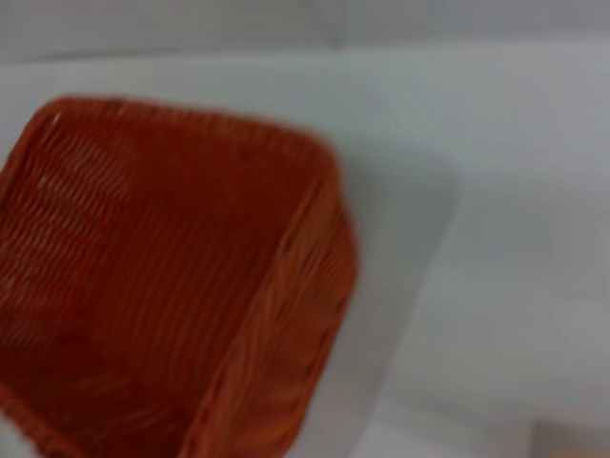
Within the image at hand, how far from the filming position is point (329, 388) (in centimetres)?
34.0

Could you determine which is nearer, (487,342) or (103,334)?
(487,342)

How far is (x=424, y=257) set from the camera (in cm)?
34.0

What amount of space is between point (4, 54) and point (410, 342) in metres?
0.607

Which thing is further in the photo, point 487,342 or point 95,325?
point 95,325

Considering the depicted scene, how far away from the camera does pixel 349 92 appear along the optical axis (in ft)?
1.303

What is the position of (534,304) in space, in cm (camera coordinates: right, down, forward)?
(11.5, 3.8, 30.0)

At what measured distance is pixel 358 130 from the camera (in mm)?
392

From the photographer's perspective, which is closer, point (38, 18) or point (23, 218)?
point (23, 218)

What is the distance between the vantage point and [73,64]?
0.624 meters

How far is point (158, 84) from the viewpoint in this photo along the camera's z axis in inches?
20.64

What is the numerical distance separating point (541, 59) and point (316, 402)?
0.234 m

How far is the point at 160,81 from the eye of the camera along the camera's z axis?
0.524m

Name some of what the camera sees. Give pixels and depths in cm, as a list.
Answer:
- basket [181, 286]: 42.3 cm

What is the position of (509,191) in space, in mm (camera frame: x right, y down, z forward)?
(111, -22, 327)

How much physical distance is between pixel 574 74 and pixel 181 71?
326mm

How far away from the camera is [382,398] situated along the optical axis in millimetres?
323

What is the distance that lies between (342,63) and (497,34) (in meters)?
0.113
